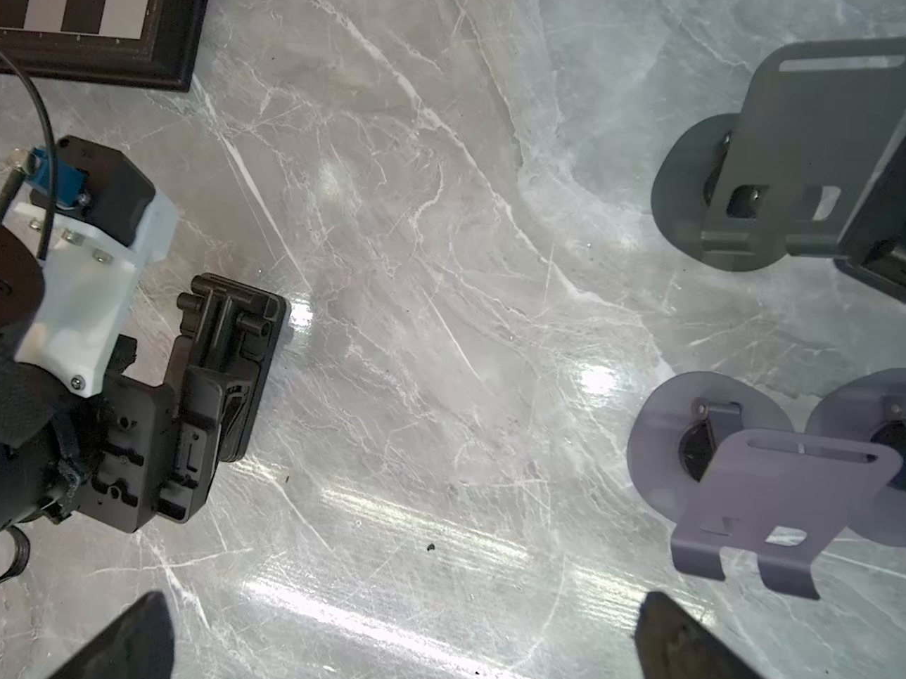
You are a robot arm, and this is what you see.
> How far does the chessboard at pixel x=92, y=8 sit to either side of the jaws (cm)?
Left: 22.9 centimeters.
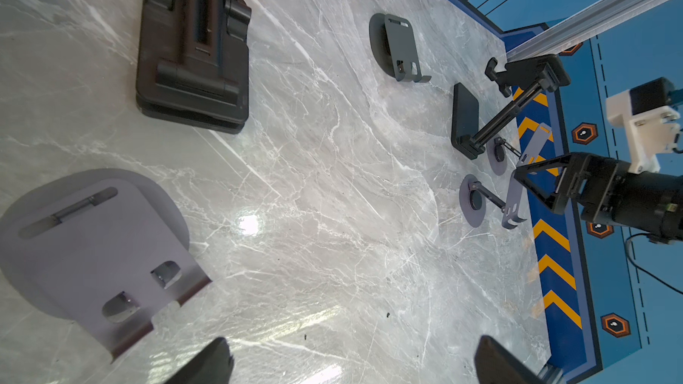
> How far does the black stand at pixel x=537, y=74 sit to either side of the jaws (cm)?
Right: 25.1 centimeters.
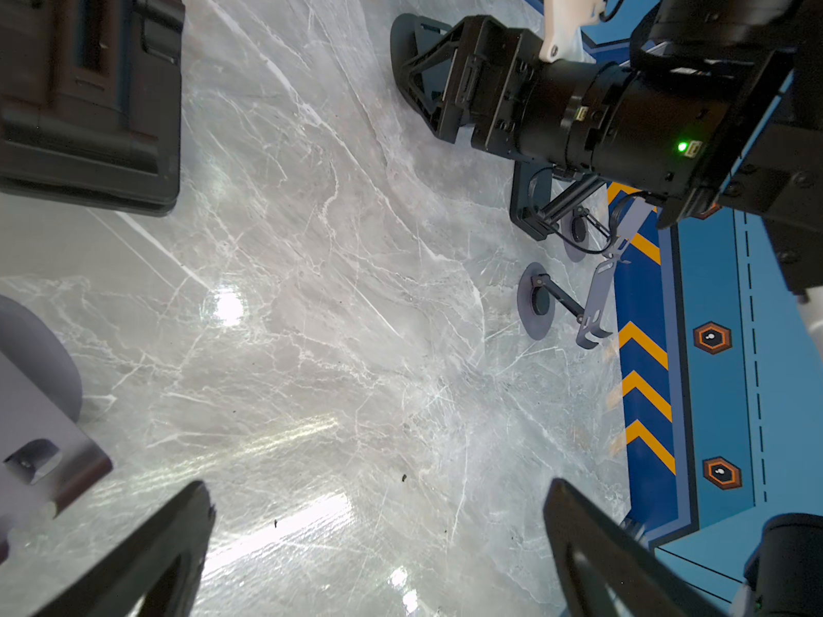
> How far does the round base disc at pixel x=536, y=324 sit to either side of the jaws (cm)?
Right: 18.5 centimeters.
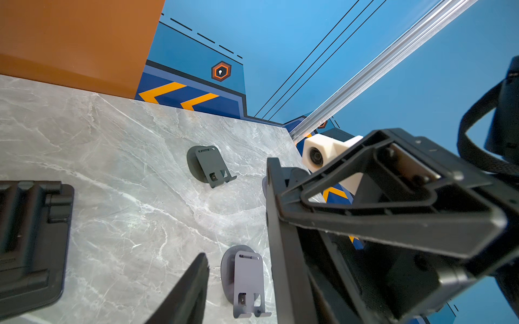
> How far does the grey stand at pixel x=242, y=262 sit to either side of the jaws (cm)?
Left: 1.8 centimeters.
